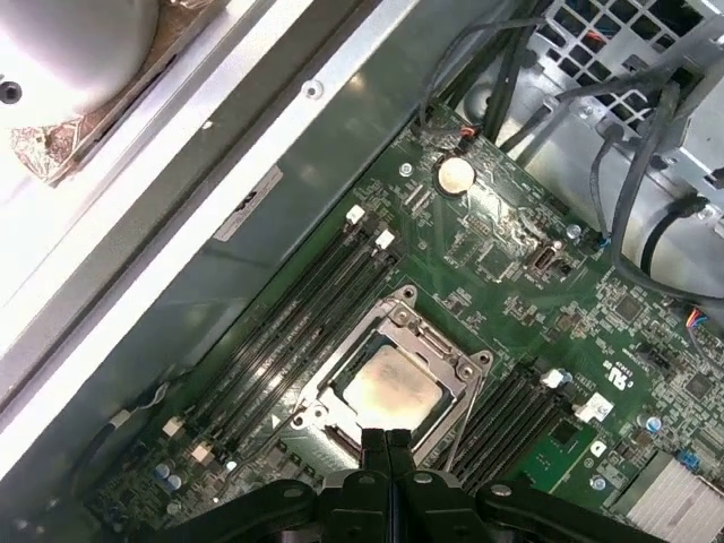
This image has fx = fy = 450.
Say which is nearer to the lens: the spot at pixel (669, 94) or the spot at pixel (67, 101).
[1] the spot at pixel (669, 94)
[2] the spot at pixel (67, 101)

1

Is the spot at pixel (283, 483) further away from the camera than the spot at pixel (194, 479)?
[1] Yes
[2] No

2

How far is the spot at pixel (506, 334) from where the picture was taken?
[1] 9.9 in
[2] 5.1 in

1

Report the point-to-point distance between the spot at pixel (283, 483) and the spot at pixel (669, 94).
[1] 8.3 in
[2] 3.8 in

1

